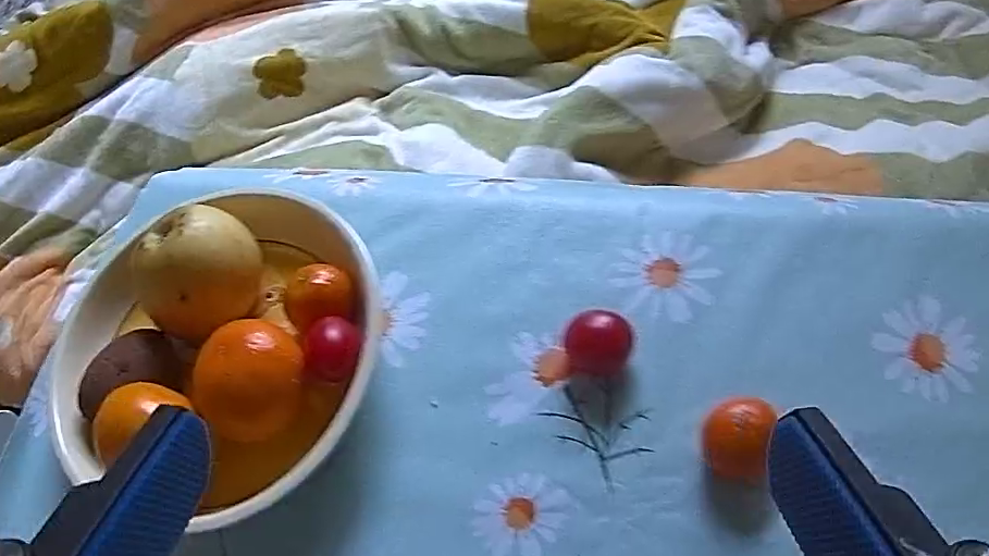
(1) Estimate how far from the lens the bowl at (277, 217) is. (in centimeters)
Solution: 36.9 cm
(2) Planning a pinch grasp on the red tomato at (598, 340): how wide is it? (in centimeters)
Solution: 3.1 cm
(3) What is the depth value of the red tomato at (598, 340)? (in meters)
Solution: 0.294 m
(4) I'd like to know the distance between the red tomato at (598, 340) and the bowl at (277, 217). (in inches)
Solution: 7.6 in
